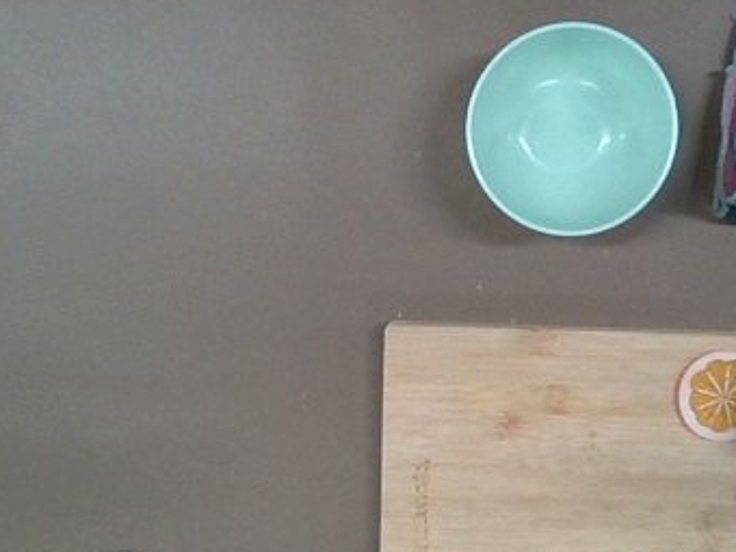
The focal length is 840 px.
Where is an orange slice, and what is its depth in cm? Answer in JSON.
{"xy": [724, 388], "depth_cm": 52.3}
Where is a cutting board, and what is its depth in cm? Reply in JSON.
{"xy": [544, 466], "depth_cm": 53.7}
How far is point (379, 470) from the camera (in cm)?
55.6
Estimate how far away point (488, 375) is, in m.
0.533
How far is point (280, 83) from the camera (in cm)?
53.1
